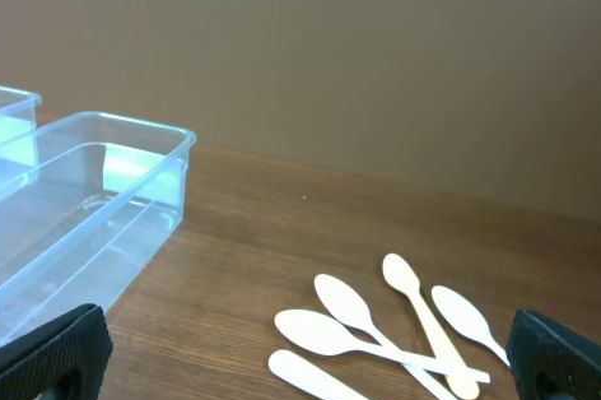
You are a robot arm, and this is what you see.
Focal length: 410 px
What direction, left or right, puts the gripper in line with the spoons at (x=395, y=330)? Reply in plain English. Answer: Right, no doubt.
How far vertically does the spoons at (x=395, y=330) sit from the gripper's forward line, in the gripper's own frame, in centimeters? No need to be exact. Reply in plain English. Answer: I'd say 20 centimetres down.
How far in the gripper's pointing direction does the spoons at (x=395, y=330) lie beyond the fingertips, in centimeters? No need to be exact. Reply in plain English. Answer: Approximately 20 centimetres.
